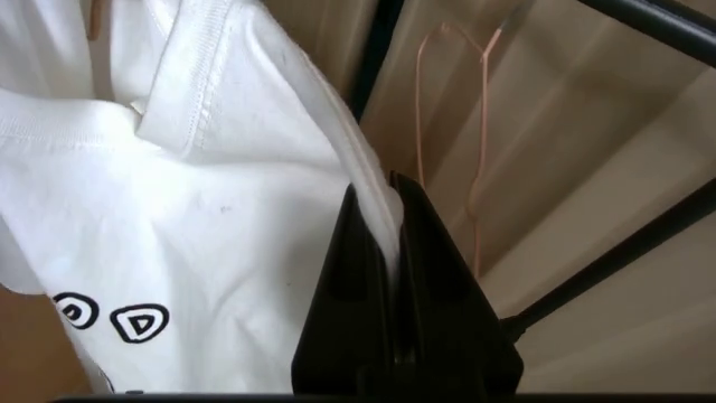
lens-to-spot at pixel (704, 308) distance	20 inches.
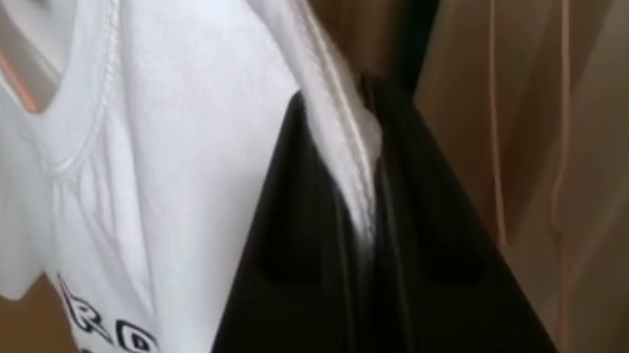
lens-to-spot at pixel (424, 79) distance	30 inches.
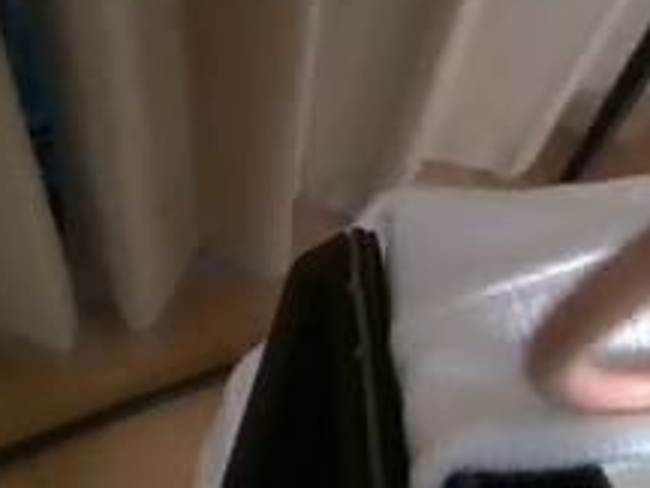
lens-to-spot at pixel (543, 19) distance	40 inches.
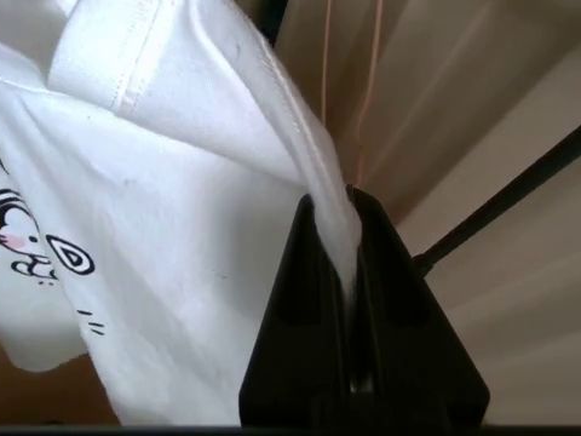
lens-to-spot at pixel (506, 49) distance	18 inches.
